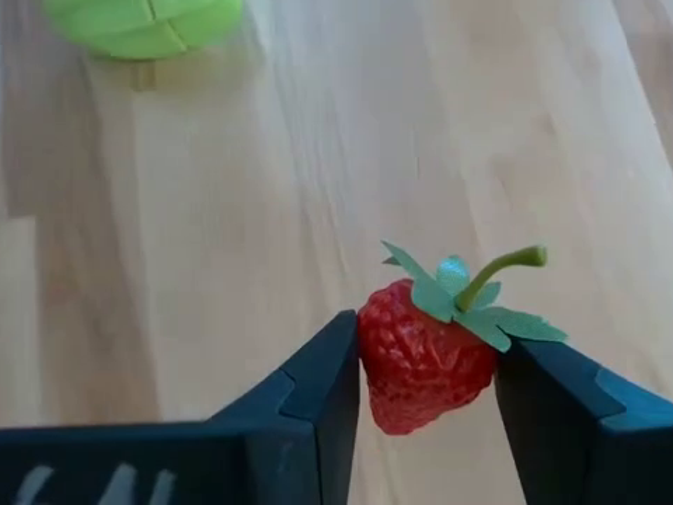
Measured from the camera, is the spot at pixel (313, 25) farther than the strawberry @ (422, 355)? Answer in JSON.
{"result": true}

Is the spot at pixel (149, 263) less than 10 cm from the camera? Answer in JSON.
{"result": false}

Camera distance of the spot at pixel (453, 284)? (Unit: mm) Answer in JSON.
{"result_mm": 95}

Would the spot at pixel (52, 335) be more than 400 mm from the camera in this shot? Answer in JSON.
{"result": false}

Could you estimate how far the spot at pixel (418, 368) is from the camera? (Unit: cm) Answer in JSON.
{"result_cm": 8.9}

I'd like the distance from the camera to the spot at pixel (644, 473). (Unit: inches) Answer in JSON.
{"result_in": 1.8}

